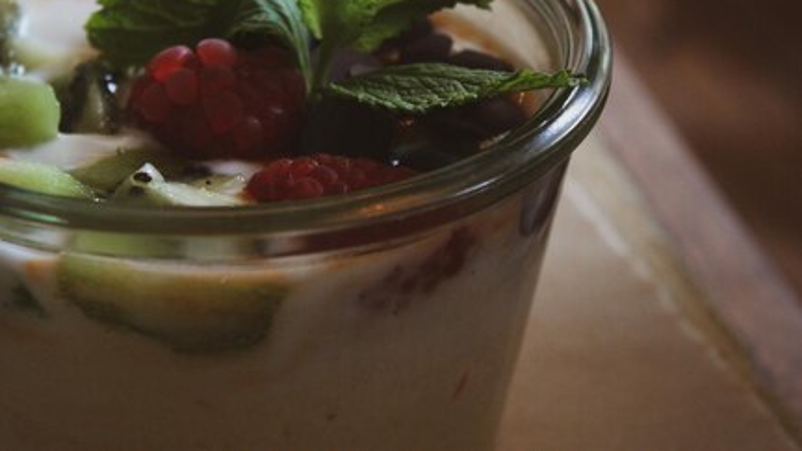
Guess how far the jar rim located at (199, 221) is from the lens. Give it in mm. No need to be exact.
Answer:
248
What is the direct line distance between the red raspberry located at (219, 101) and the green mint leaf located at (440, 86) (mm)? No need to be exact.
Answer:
26
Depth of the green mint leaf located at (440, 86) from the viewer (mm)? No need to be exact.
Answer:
278
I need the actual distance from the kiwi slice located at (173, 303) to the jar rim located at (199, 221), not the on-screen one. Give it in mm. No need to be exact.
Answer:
12
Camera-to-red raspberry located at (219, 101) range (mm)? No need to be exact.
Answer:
277
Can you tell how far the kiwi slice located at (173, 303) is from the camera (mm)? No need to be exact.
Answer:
254
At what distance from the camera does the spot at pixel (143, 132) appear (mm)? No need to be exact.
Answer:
287
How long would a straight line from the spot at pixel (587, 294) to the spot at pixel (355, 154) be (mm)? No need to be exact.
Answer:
75
